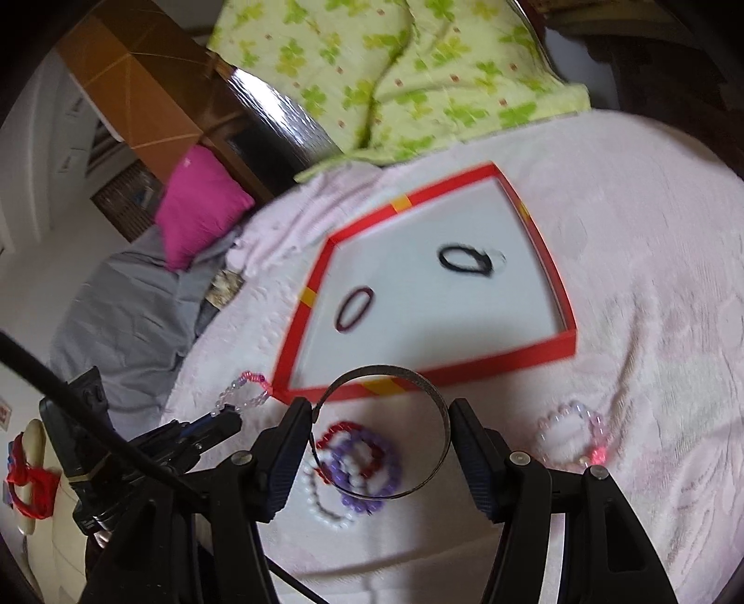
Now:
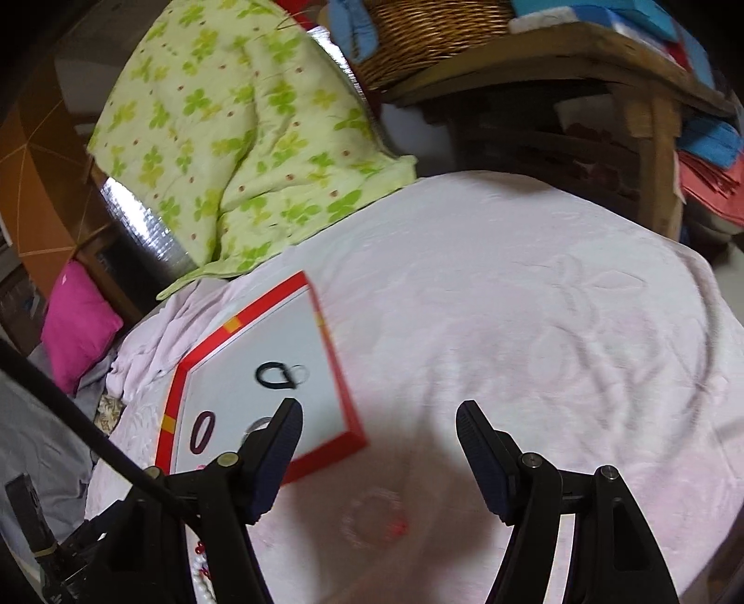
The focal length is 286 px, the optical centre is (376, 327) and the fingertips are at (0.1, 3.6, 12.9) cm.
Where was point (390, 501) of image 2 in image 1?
[596, 422]
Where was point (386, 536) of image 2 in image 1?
[584, 461]
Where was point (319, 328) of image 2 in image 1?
[518, 219]
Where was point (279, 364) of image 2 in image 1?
[465, 247]
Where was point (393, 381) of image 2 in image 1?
[600, 294]
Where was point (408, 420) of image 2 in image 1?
[617, 339]
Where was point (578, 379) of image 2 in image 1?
out of view
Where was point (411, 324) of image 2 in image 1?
[615, 242]
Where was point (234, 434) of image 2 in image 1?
[399, 316]
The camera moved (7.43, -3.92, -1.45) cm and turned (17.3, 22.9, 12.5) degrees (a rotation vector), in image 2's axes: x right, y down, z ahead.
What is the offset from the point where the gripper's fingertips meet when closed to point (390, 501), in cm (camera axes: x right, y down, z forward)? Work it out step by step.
Same point in image 1: (596, 422)
Lens distortion: too large to triangulate
Depth: about 16.1 cm
Right of the camera: about 0.9 cm
Down from the camera: about 11.3 cm
From the fingertips = (right, down, depth) - fingertips = (0.9, 11.3, 16.1) - (0.1, 3.6, 12.9) = (0.8, 7.7, 3.2) cm
Is that point where the fingertips would close? no
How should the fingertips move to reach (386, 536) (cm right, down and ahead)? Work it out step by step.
Same point in image 1: (584, 461)
Lens distortion: too large to triangulate
Depth: about 14.4 cm
Right of the camera: about 0.6 cm
Down from the camera: about 13.1 cm
From the fingertips = (right, down, depth) - fingertips = (0.6, 13.1, 14.4) - (0.1, 3.6, 12.9) = (0.5, 9.5, 1.5) cm
Is that point where the fingertips would close? no
